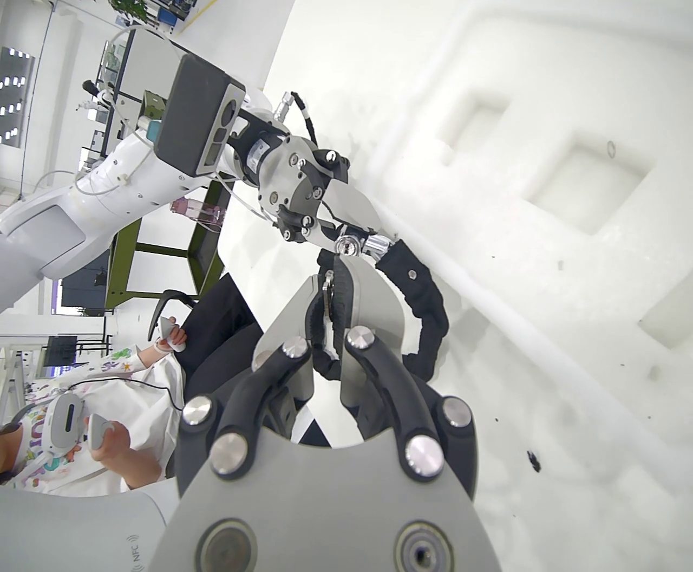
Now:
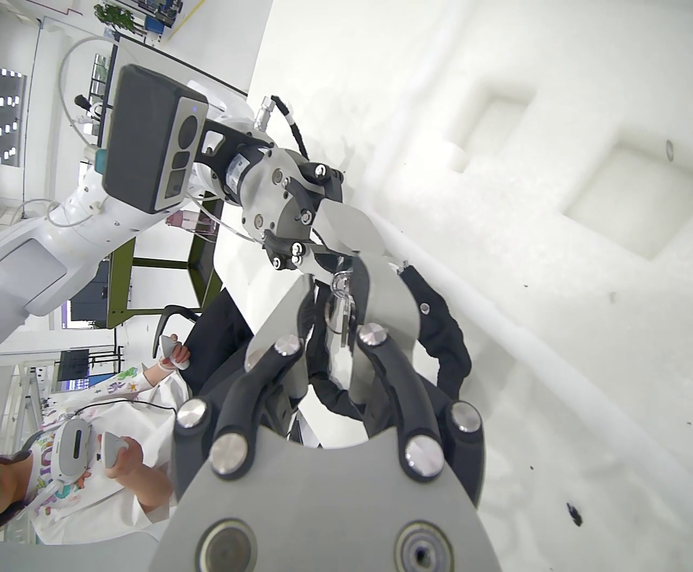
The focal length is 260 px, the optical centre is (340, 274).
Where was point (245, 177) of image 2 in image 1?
[265, 159]
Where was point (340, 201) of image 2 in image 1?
[346, 182]
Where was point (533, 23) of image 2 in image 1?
[512, 46]
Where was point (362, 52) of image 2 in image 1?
[371, 60]
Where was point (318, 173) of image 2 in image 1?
[329, 158]
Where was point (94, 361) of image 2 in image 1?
[81, 348]
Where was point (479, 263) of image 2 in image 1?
[458, 239]
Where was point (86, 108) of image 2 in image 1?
[94, 94]
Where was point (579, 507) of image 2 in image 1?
[537, 455]
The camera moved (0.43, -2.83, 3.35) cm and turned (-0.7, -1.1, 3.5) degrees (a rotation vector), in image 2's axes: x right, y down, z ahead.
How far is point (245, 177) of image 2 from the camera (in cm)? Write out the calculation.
Match in image 1: (265, 159)
Lens distortion: small
Without the rotation = (265, 159) rotated by (0.7, 1.1, -3.5) degrees = (263, 160)
Shift in x = 263 - 245 = 18 px
Pixels from centre = 263 - 340 = -77 px
Depth = (focal length × move right - pixels from centre × move ahead) / shift = (260 × 0.43 - (-77) × 3.35) / 18 = (111.8 - (-257.95)) / 18 = 369.75 / 18 = 20.5 cm
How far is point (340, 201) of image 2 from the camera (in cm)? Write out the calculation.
Match in image 1: (346, 182)
Lens distortion: small
Without the rotation = (346, 182) rotated by (0.7, 1.1, -3.5) degrees = (345, 178)
Shift in y = 178 - 201 = -23 px
Pixels from centre = 178 - 274 = -96 px
Depth = (focal length × move down - pixels from centre × move ahead) / shift = (260 × (-2.83) - (-96) × 3.35) / (-23) = (-735.8 - (-321.6)) / (-23) = -414.2 / (-23) = 18.0 cm
